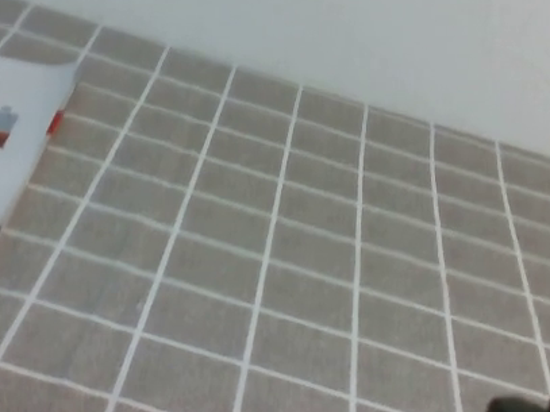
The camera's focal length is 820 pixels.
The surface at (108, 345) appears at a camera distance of 33.3 cm.
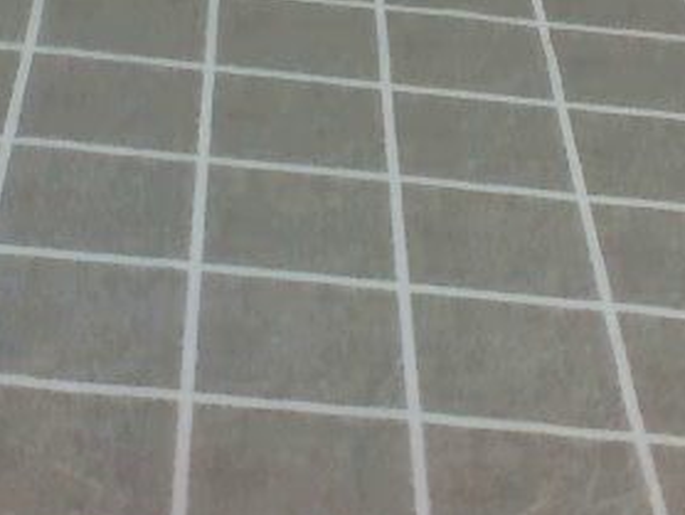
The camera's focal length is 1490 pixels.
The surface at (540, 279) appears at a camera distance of 35.2 cm.
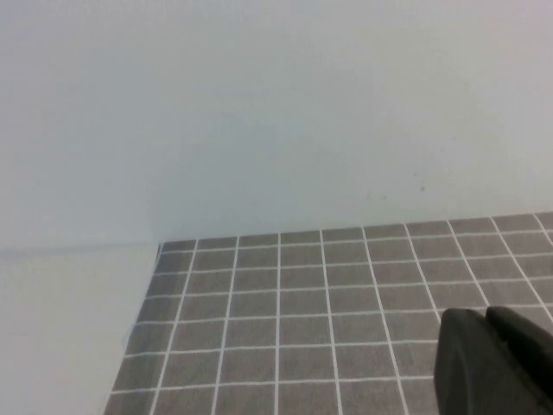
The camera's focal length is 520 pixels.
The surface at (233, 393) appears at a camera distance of 43.8 cm.
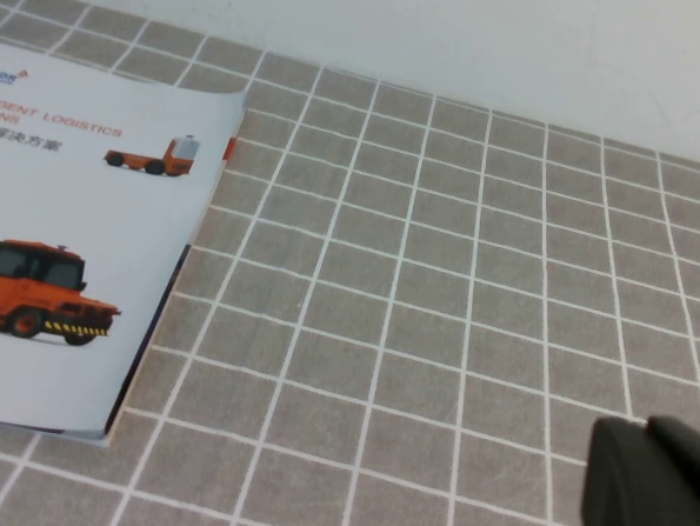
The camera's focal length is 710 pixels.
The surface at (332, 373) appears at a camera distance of 37.9 cm.
